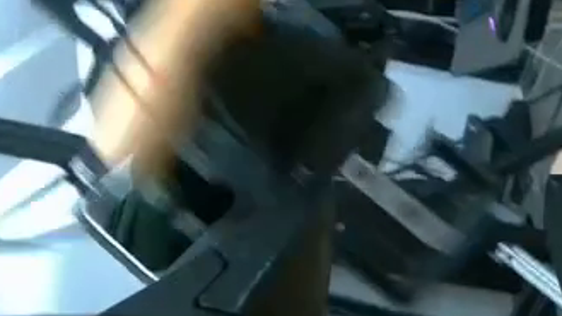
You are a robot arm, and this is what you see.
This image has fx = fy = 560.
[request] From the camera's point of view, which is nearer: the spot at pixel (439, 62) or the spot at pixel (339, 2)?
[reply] the spot at pixel (339, 2)
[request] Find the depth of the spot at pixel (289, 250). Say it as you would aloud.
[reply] eight centimetres
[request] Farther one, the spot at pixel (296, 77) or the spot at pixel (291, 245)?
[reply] the spot at pixel (296, 77)
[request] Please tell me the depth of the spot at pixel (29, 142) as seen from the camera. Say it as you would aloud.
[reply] seventy-four centimetres
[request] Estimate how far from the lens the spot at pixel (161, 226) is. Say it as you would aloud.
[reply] twenty-one centimetres
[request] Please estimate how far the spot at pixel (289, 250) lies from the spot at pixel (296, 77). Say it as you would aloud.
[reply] nine centimetres
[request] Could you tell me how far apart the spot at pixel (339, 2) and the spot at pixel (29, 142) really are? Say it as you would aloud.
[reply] fifty-three centimetres
